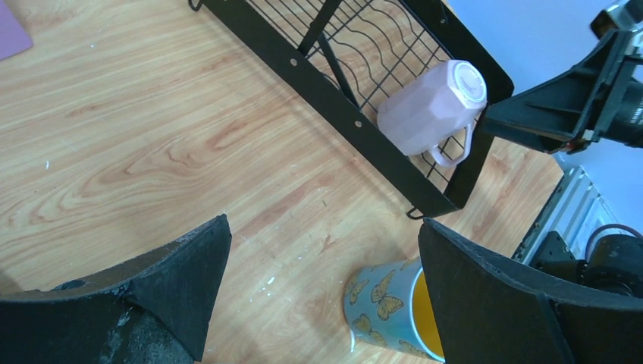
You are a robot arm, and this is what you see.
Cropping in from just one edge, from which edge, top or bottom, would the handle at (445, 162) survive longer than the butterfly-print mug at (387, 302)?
bottom
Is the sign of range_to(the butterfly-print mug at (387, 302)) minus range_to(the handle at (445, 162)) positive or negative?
negative
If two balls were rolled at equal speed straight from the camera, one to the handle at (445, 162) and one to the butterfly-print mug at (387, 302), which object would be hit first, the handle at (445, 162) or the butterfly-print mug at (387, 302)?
the butterfly-print mug
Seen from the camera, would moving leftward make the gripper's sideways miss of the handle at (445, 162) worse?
yes
